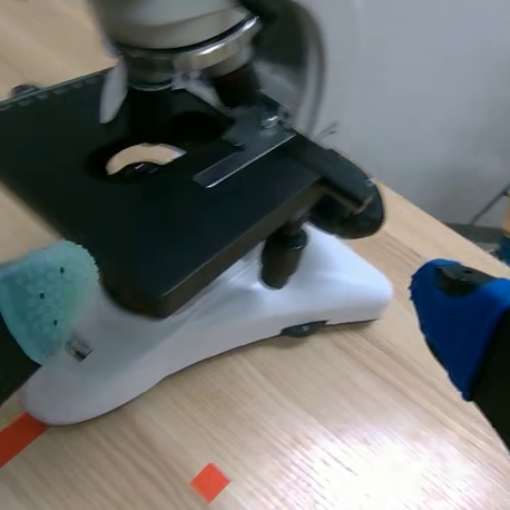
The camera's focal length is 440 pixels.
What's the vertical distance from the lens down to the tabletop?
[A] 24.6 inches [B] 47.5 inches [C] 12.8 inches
C
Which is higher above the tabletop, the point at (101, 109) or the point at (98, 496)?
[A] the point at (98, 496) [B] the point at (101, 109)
B
